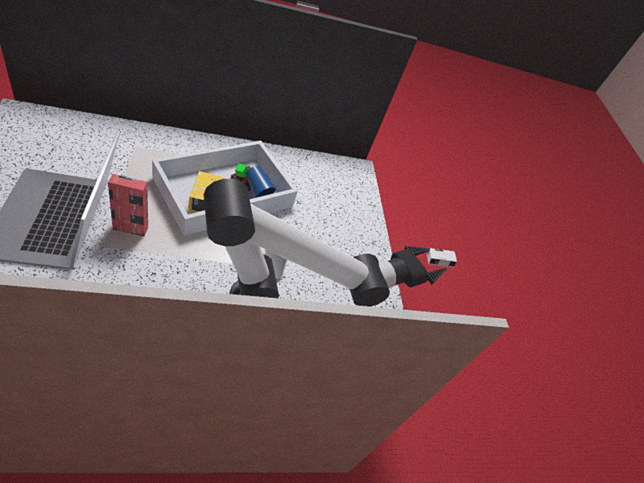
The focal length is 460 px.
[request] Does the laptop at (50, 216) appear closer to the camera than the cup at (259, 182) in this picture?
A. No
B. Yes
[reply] B
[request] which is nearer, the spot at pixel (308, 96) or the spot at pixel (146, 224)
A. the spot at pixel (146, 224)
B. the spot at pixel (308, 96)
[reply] A
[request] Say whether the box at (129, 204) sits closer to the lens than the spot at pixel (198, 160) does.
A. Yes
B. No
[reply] A
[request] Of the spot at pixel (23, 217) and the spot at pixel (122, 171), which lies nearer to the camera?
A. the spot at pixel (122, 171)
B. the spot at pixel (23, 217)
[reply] B
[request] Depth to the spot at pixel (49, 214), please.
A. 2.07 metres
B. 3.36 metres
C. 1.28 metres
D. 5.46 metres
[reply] C
